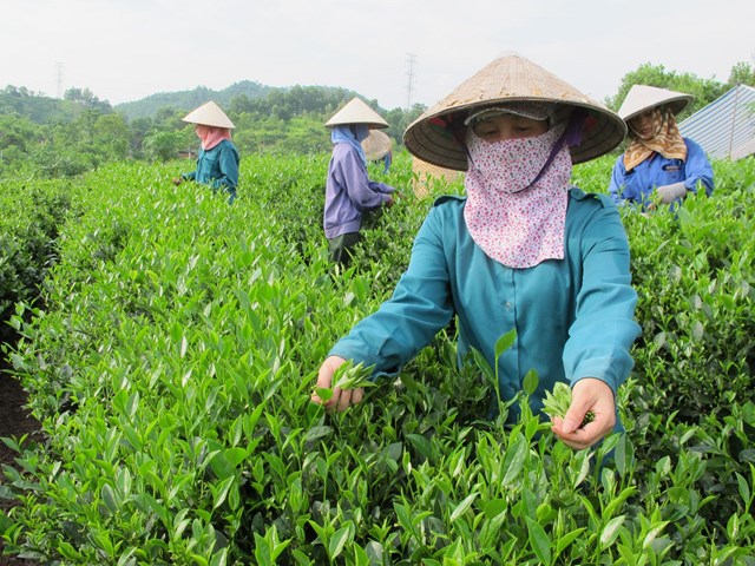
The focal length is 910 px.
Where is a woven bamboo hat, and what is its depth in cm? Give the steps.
Pixel: (498, 92)
Opposite edges: (406, 130), (623, 120)
Size in the image = √((623 − 406)² + (130 − 120)²) = 217 px
Actual size ≈ 47.4 cm
Depth = focal length × actual size ÷ size in the image = 910 × 47.4 ÷ 217 = 198.8 cm
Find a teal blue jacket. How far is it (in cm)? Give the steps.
Pixel: (507, 300)
Opposite edges: (333, 347), (635, 293)
Size in the image = √((635 − 333)² + (347 − 293)²) = 307 px
Actual size ≈ 64.2 cm
Depth = focal length × actual size ÷ size in the image = 910 × 64.2 ÷ 307 = 190.3 cm
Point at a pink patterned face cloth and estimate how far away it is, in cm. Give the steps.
Pixel: (517, 198)
Opposite edges: (514, 139), (522, 268)
Size in the image = √((522 − 514)² + (268 − 139)²) = 129 px
Actual size ≈ 27.5 cm
Depth = focal length × actual size ÷ size in the image = 910 × 27.5 ÷ 129 = 194.0 cm
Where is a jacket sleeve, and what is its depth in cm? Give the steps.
Pixel: (602, 305)
Opposite edges: (599, 379), (604, 197)
Size in the image = √((604 − 599)² + (379 − 197)²) = 182 px
Actual size ≈ 33.6 cm
Depth = focal length × actual size ÷ size in the image = 910 × 33.6 ÷ 182 = 168.0 cm
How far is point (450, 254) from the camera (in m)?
2.000
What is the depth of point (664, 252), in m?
2.737
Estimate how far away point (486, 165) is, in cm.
197.7
